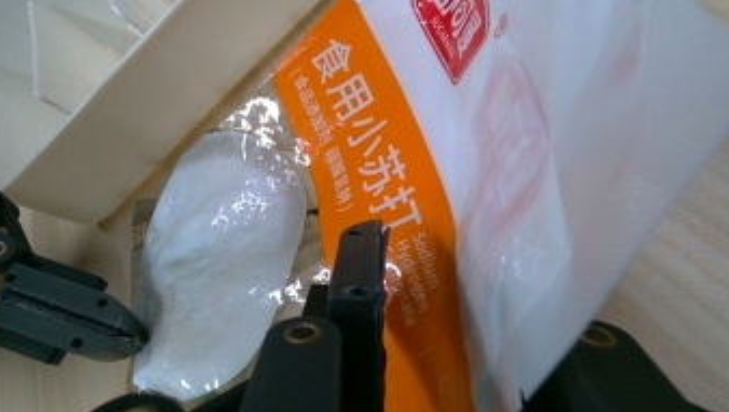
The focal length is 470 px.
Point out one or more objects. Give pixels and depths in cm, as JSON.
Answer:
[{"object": "red logo", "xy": [456, 20], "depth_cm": 12.8}]

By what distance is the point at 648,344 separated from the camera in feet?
0.345

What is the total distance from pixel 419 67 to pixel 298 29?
0.406ft

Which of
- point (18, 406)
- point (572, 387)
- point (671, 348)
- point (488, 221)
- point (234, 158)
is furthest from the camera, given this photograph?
point (18, 406)

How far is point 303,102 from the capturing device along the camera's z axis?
15.3cm

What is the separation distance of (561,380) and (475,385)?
0.017 metres

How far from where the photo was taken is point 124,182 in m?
0.238

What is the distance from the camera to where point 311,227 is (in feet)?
0.440

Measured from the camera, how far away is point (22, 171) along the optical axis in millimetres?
205

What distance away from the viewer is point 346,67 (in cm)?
14.7

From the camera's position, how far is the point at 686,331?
102 mm

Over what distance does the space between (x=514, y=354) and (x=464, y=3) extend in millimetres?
96

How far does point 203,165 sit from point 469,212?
0.371 feet

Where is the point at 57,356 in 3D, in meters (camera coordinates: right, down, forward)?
(-0.098, 0.048, 0.148)

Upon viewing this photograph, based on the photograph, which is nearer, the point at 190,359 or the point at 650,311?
the point at 650,311

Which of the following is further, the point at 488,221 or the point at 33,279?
the point at 33,279

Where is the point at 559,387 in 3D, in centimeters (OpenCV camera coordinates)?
(2.6, 2.4, 6.0)

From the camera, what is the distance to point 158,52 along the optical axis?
8.01 inches
